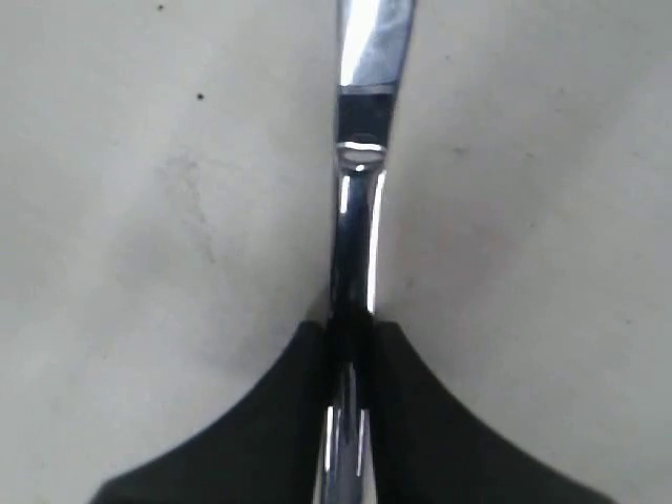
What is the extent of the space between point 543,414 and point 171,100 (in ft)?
0.356

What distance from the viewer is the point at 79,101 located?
0.358 feet

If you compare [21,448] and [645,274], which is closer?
[645,274]

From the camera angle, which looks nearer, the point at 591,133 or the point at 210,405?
the point at 591,133

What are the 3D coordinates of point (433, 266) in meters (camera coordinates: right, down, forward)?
(0.022, 0.008, 0.114)

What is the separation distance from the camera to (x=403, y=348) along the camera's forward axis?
4.05 inches

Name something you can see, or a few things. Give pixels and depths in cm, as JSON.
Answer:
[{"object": "knife", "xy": [357, 201], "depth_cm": 11.0}, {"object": "table", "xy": [138, 242], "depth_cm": 11.6}]

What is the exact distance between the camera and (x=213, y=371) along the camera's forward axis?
0.123 meters

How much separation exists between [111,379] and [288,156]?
6.9 centimetres

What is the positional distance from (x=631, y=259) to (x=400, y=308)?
0.163 feet

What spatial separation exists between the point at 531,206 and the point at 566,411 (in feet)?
0.163

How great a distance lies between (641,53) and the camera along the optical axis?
3.97 inches

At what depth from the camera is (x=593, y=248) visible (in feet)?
0.364

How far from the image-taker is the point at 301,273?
11.6 cm

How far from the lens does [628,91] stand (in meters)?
0.103

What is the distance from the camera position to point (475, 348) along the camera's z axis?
4.65 inches

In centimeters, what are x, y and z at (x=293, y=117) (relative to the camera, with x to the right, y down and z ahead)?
(-0.9, -2.4, 10.7)

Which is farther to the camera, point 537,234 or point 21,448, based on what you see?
point 21,448
